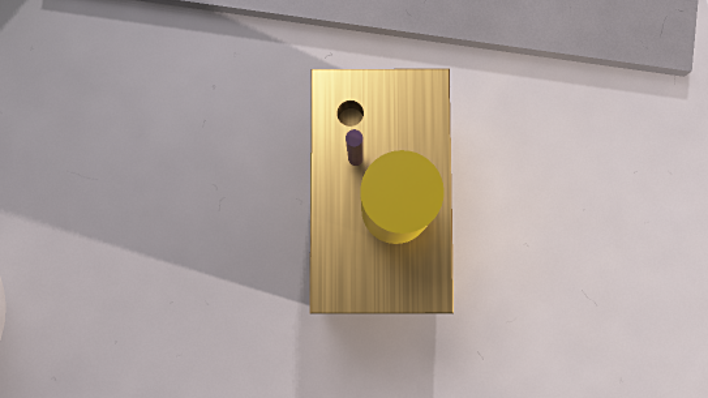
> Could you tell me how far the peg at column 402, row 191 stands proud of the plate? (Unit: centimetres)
About 5.4 cm
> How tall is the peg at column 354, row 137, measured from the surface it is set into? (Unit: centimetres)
About 4.0 cm
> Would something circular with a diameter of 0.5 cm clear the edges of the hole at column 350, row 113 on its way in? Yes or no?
Yes
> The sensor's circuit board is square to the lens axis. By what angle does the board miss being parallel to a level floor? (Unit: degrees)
About 6 degrees
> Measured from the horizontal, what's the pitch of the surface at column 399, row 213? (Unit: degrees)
About 0 degrees
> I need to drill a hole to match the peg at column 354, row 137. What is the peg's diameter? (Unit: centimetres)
About 0.5 cm
